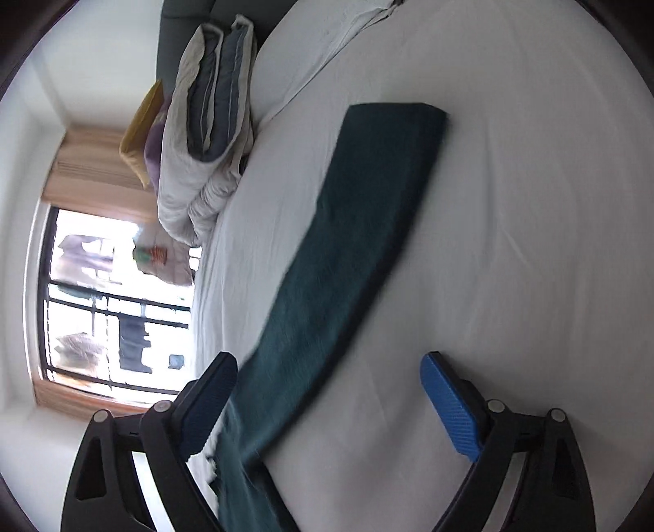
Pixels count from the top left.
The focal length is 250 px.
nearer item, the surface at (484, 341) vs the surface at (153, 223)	The surface at (484, 341)
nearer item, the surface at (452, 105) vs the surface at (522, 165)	The surface at (522, 165)
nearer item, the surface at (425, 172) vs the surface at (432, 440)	The surface at (432, 440)
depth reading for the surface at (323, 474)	139 mm
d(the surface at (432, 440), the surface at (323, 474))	96 mm
